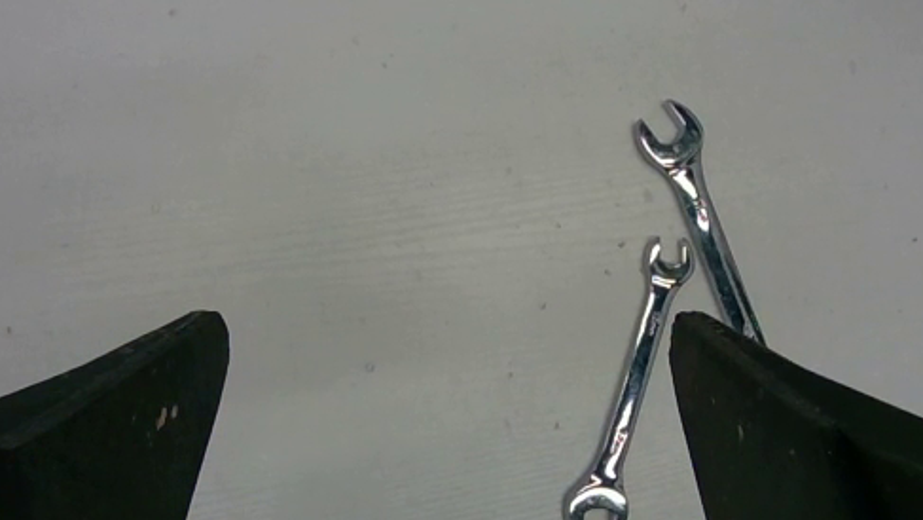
Distance from the claw tips to the longer wrench near (x=679, y=158) is estimated at 26 centimeters.
For the fingers to line up with the shorter wrench near (x=597, y=490), the hand should shift 6 centimeters to the right.
The remaining forward travel before the fingers are even with the shorter wrench near (x=597, y=490) is 5 centimeters.
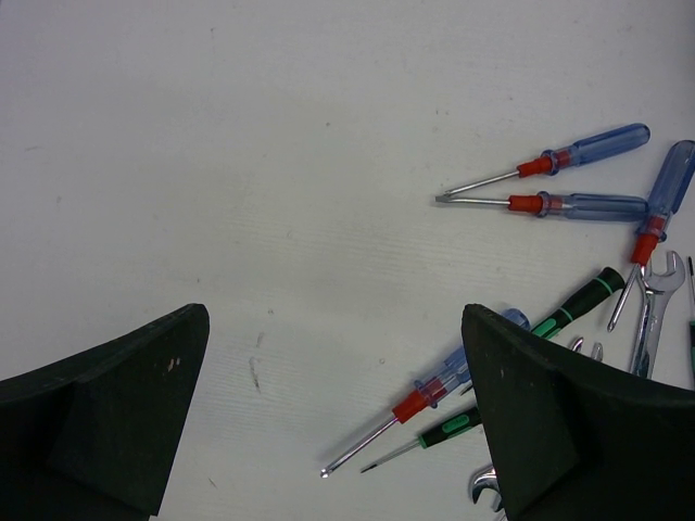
Distance from the claw tips to the blue-handled screwdriver near (x=621, y=140) is estimated at 29 centimeters.
For the fingers to line up with the small silver wrench near (x=657, y=287), the hand should shift 24 centimeters to the right.
The remaining forward travel before the fingers are even with the small silver wrench near (x=657, y=287) is 11 centimeters.
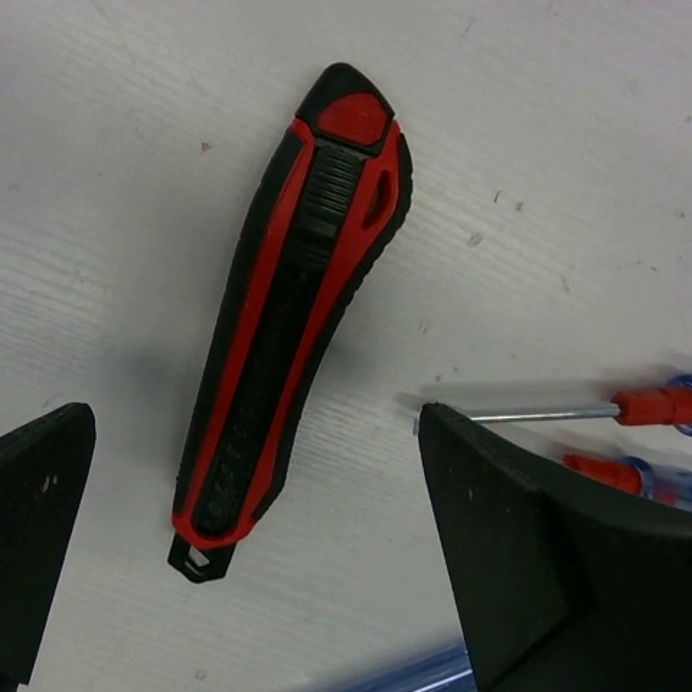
Distance from the claw tips to the red-and-black folding knife near (x=332, y=202) is estimated at 6 centimeters.
